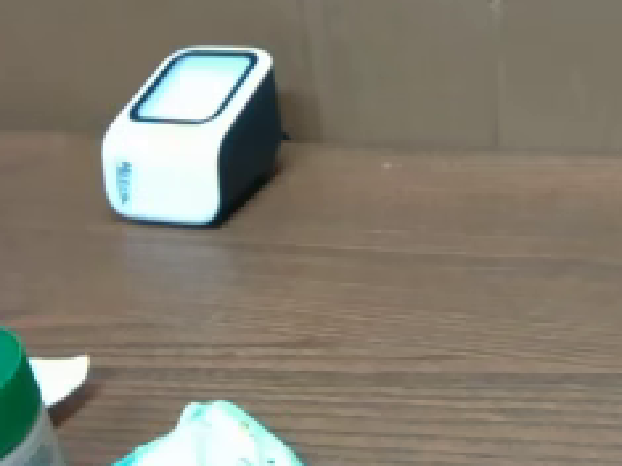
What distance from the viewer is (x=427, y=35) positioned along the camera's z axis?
0.623 meters

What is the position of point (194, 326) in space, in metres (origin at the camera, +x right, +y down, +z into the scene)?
(-0.060, 0.050, 0.484)

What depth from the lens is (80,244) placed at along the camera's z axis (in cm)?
59.7

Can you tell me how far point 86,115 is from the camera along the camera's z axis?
799mm

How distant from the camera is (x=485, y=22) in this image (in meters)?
0.600

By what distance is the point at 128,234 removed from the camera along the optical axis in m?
0.603

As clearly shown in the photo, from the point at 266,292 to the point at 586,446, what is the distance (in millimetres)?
216

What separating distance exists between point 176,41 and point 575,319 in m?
0.428

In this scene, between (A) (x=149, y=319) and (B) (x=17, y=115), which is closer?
(A) (x=149, y=319)

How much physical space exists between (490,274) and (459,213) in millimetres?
83

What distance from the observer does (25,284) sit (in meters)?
0.559

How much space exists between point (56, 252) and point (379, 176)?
0.223 metres

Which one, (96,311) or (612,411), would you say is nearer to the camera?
(612,411)

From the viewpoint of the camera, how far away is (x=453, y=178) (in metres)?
0.608

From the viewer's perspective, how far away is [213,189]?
573mm

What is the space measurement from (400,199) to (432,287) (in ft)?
0.386

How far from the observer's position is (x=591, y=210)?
53.2cm

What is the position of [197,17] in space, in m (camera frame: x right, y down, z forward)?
(-0.087, -0.173, 0.703)

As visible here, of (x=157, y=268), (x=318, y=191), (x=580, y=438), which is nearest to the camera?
(x=580, y=438)

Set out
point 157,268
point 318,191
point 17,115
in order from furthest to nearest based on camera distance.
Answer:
1. point 17,115
2. point 318,191
3. point 157,268

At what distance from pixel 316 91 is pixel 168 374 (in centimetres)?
30.8

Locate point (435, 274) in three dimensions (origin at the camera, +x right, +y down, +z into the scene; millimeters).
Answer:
(73, 24, 495)

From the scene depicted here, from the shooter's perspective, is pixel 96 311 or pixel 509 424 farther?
pixel 96 311
